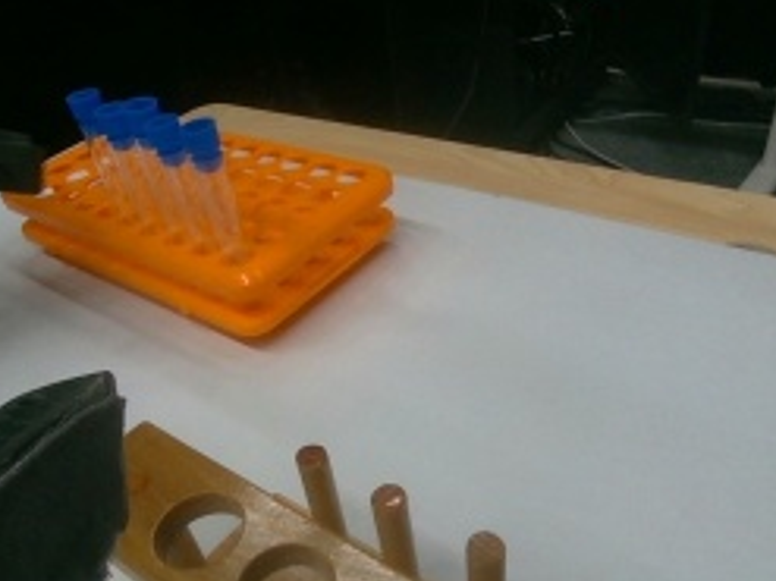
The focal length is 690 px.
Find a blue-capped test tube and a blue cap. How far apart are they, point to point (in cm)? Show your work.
Blue-capped test tube: at (212, 193), depth ≈ 30.9 cm
Blue cap: at (199, 130), depth ≈ 29.0 cm
Difference in the image plane ≈ 2.2 cm
Depth difference = 30.9 − 29.0 = 1.9 cm
Total distance = √(difference in the image plane² + depth difference²) = √(2.2² + 1.9²) = 2.9 cm
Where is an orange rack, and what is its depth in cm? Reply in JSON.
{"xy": [315, 218], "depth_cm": 35.8}
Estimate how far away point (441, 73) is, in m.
1.573
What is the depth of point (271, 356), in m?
0.351
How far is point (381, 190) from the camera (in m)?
0.376
